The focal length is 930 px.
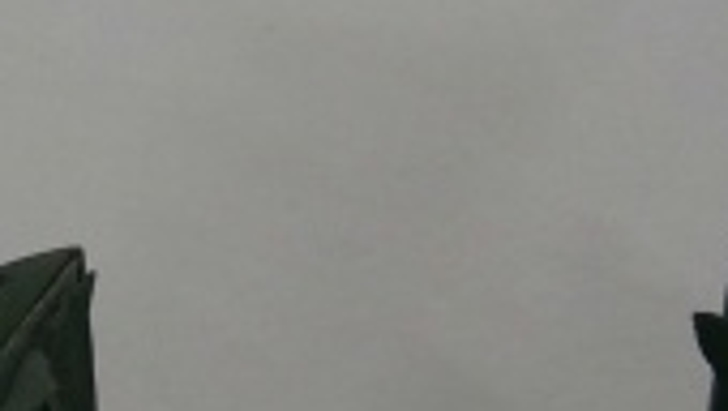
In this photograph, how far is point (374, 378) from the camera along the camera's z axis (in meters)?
0.155

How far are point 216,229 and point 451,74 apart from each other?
5.7 centimetres

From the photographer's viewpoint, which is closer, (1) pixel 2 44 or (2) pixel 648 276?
(2) pixel 648 276

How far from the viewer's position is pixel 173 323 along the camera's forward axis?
160 millimetres

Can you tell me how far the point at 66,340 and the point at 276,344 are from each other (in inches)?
2.82

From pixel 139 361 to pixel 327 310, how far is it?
0.033m

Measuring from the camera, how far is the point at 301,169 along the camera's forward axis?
0.581 feet

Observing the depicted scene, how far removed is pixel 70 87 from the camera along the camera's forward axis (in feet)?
0.616

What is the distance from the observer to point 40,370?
0.265 ft

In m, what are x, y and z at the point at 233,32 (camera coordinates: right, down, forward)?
(-0.027, -0.036, 0.195)

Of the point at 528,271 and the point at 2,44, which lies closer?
the point at 528,271

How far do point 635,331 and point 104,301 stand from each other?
0.302 feet

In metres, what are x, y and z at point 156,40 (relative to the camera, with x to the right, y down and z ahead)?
(-0.044, -0.034, 0.195)

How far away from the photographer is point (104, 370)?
0.155 m

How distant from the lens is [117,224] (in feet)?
0.560

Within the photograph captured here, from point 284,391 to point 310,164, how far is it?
1.80 inches

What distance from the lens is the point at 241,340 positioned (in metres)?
0.158

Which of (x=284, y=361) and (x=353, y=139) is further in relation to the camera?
(x=353, y=139)

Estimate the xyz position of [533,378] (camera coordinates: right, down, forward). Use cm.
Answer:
(2.8, 2.9, 15.5)

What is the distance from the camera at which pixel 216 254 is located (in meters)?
0.167

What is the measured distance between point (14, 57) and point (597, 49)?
12.0 centimetres
